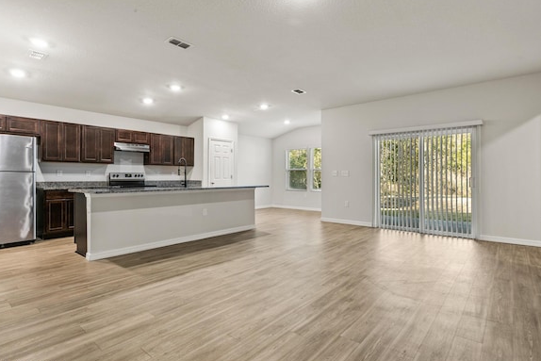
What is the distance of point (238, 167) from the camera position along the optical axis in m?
9.32

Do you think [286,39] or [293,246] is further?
[293,246]

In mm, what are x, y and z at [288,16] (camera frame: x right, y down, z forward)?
(188, -1653, 2908)

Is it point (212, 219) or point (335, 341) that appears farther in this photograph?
point (212, 219)

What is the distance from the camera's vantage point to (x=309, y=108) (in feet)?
22.6

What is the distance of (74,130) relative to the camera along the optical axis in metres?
5.74

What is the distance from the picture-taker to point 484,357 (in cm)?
169

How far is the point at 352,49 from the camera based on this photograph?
3655 millimetres

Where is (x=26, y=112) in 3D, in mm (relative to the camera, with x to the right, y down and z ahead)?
(-4588, -1277, 5518)

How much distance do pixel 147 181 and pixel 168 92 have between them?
266cm

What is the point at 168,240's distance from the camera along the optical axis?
14.9ft

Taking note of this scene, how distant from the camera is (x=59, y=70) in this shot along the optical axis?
4216 millimetres

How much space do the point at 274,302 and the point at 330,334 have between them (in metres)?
0.64

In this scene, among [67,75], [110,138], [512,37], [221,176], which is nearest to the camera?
[512,37]

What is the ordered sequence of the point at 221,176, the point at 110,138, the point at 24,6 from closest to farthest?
the point at 24,6 < the point at 110,138 < the point at 221,176

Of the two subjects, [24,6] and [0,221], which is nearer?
[24,6]

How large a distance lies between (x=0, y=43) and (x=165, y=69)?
1.82m

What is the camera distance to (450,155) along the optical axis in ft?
16.9

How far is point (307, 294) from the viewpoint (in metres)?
2.64

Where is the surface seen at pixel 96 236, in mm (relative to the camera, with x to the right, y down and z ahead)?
(-2282, 733, 3812)

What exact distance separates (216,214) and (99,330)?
3283 millimetres

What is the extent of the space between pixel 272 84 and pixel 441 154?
3349 mm

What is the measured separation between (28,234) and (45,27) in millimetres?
3423
